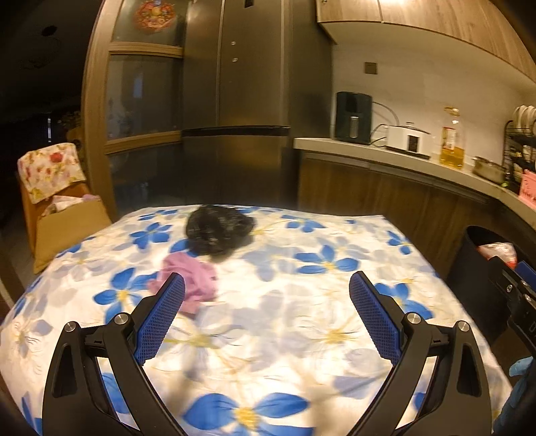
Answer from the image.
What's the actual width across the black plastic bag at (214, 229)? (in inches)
4 in
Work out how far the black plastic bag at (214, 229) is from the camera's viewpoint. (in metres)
0.30 m
